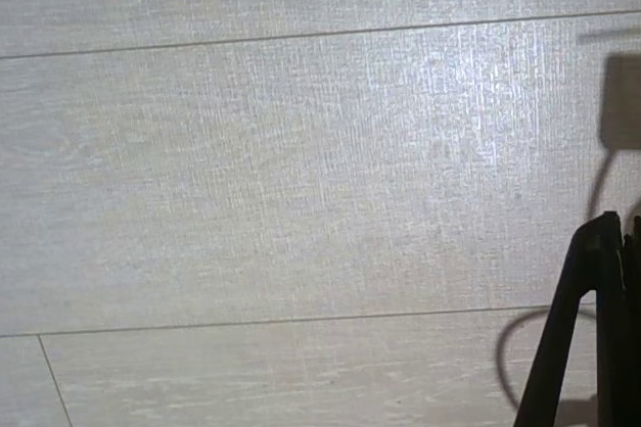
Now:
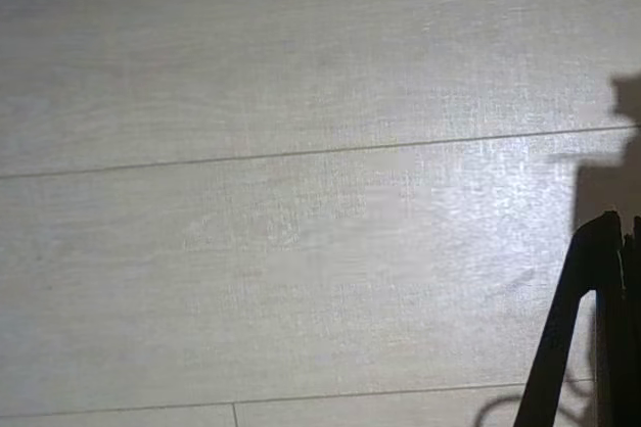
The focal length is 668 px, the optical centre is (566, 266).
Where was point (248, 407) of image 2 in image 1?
[56, 338]
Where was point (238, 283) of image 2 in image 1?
[20, 204]
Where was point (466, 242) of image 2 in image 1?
[272, 161]
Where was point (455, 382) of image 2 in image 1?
[277, 315]
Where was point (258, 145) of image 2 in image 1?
[11, 42]
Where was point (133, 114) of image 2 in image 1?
out of view
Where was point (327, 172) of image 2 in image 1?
[100, 76]
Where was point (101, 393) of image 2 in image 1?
out of view
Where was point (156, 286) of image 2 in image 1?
out of view
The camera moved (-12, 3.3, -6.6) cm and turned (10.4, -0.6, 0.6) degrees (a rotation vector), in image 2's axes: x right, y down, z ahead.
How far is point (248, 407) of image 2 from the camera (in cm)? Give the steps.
Match in image 1: (56, 338)
Lens distortion: too large to triangulate
Depth by eye ≈ 56.1 cm
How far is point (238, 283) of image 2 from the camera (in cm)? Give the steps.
Match in image 1: (20, 204)
Lens distortion: too large to triangulate
Depth by eye ≈ 54.4 cm
